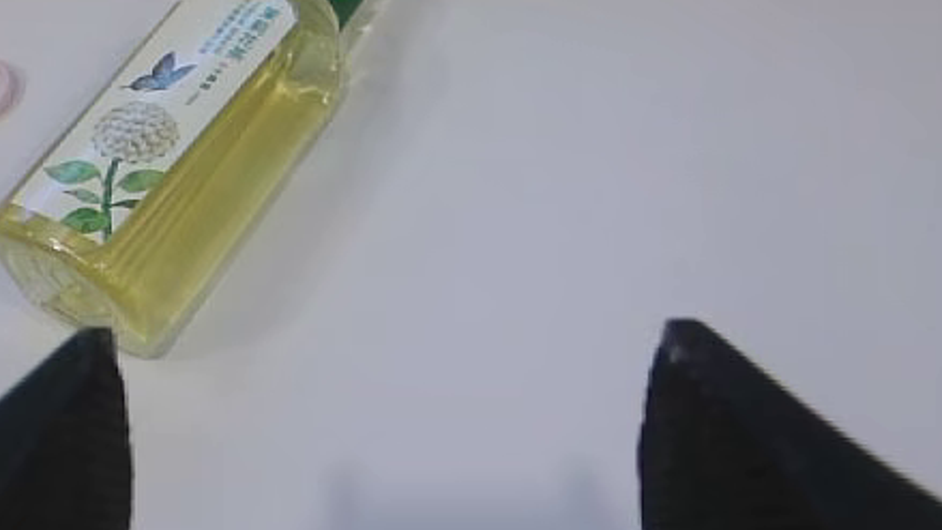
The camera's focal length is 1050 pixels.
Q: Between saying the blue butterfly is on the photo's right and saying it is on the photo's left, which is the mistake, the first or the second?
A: the first
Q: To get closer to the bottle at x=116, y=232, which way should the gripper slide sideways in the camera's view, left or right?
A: left
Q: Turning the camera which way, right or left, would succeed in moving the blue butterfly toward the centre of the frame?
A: left
